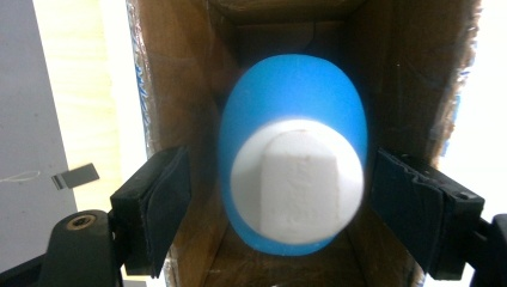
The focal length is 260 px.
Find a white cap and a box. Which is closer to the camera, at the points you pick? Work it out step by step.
White cap: at (297, 176), depth ≈ 5.6 cm
Box: at (396, 42), depth ≈ 11.5 cm
Comparison: 5.6 < 11.5
Answer: white cap
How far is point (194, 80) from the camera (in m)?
0.127
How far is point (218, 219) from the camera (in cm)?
16.6
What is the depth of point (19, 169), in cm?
104.6
